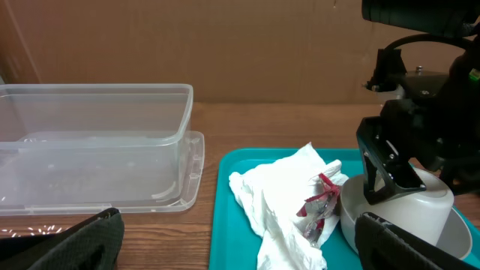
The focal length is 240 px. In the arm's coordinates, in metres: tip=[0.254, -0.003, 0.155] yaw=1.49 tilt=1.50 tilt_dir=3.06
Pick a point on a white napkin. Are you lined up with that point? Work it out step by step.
White napkin: pixel (272, 190)
Going straight down, the gripper lands: below the image
Error right in the image ~ 0.044 m
Error up in the image ~ 0.170 m
Image right, in the arm's axes = (cos(yaw), sin(yaw)) = (cos(1.49), sin(1.49)) = (0.081, 0.997)
Image up, in the arm's axes = (-sin(yaw), cos(yaw)) = (-0.997, 0.081)
Move = error right * image right + error up * image up = 0.044 * (0.081, 0.997) + 0.170 * (-0.997, 0.081) = (-0.166, 0.058) m
New position = tip + move = (0.254, -0.003) + (-0.166, 0.058) = (0.088, 0.055) m
Length of the move = sqrt((-0.166)**2 + 0.058**2) = 0.176 m
Lined up (within 0.02 m)? 0.176 >= 0.02, so no
